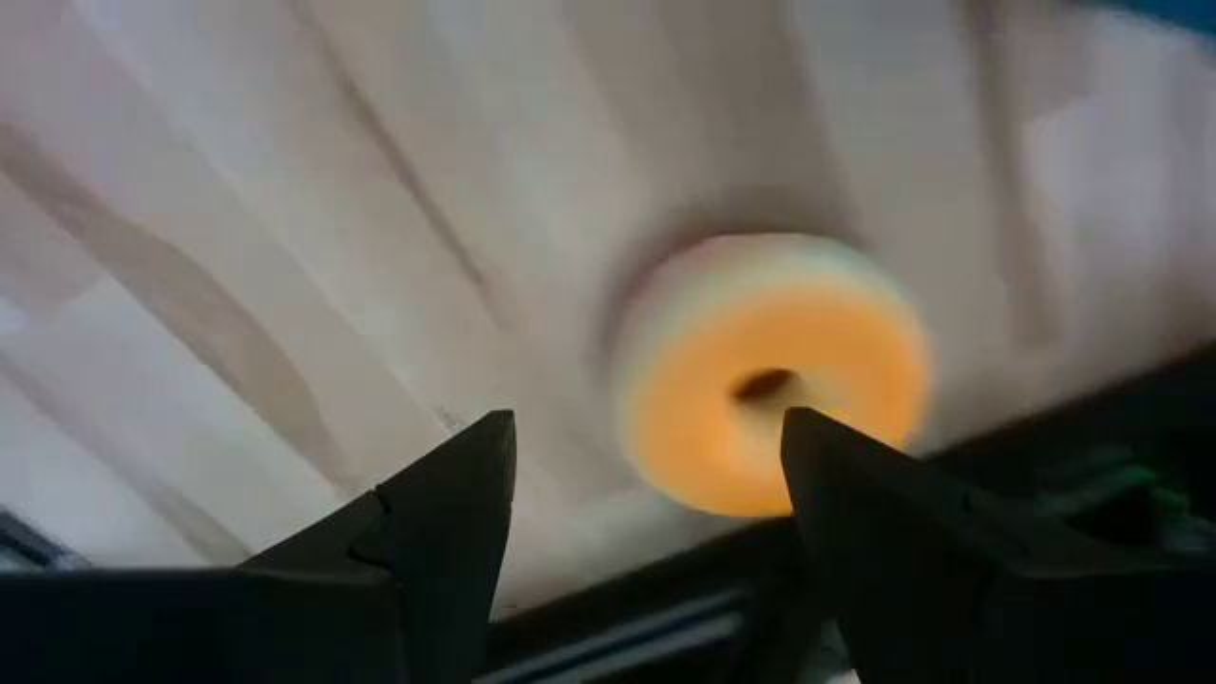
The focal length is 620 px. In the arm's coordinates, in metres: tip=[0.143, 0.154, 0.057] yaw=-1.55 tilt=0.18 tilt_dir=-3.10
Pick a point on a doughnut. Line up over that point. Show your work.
Doughnut: at (772, 396)
Spot straight below the gripper: (648, 317)
Gap right in the image: about 0.033 m
Gap up in the image: about -0.021 m
Image right, in the arm's axes = (cos(yaw), sin(yaw)) = (cos(-1.55), sin(-1.55)) = (0.021, -1.000)
Image up, in the arm's axes = (-sin(yaw), cos(yaw)) = (1.000, 0.021)
Move = gap right * image right + gap up * image up = 0.033 * (0.021, -1.000) + (-0.021) * (1.000, 0.021) = (-0.020, -0.033) m
Goal = tip + move = (0.143, 0.154) + (-0.020, -0.033) = (0.123, 0.121) m
Distance to move = sqrt((-0.020)^2 + (-0.033)^2) = 0.039 m
Lined up to begin with (within 0.02 m)? 0.039 >= 0.02, so no
